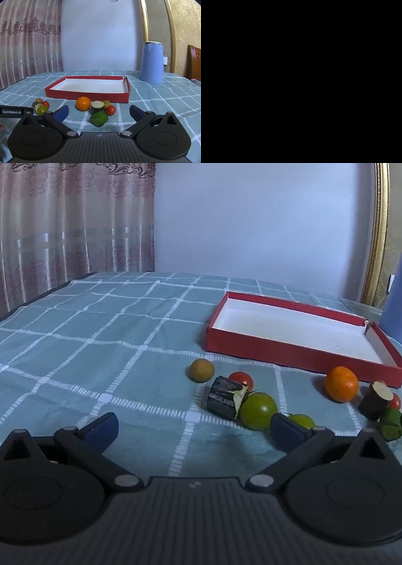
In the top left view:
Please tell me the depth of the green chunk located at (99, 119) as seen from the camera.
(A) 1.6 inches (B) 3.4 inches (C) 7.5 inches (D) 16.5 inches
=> C
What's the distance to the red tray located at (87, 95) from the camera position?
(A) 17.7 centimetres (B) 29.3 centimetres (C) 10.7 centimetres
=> B
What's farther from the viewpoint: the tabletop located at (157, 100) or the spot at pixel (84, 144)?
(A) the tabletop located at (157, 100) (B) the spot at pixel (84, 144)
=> A
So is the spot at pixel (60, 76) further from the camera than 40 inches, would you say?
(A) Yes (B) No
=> B
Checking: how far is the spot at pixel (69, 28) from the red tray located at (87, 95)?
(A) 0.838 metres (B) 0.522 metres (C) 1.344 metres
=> C
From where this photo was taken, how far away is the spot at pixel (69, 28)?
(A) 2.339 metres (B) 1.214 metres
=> B
